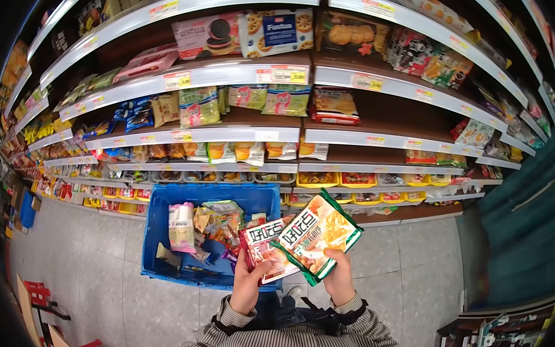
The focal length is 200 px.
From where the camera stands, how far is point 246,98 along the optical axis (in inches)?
21.50

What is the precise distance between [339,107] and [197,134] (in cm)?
41.6

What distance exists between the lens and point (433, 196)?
998 millimetres

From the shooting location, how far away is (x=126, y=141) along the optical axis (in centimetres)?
52.9

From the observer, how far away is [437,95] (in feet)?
1.210

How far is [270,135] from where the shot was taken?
540 mm

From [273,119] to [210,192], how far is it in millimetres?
460

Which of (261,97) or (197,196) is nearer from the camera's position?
(261,97)

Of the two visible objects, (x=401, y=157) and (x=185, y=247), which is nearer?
(x=401, y=157)

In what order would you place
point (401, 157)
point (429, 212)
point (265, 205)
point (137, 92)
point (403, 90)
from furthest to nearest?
1. point (429, 212)
2. point (265, 205)
3. point (401, 157)
4. point (137, 92)
5. point (403, 90)

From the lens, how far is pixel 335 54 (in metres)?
0.396

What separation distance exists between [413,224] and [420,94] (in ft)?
4.689

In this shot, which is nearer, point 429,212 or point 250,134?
point 250,134

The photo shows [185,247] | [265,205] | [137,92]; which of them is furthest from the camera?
[265,205]

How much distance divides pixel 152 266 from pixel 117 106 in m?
0.657

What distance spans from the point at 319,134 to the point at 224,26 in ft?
1.222

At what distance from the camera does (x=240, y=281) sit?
33.6 centimetres

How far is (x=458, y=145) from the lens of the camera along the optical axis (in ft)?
1.780

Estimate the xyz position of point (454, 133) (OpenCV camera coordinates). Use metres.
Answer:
(0.696, -0.162, 0.538)

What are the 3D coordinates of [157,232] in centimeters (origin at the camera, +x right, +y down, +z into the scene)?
(-53.9, 25.9, 74.1)

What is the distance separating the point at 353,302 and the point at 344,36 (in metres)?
0.580

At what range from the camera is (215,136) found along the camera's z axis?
0.554 metres

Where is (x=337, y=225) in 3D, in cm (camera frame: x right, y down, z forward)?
(11.4, 10.0, 35.7)
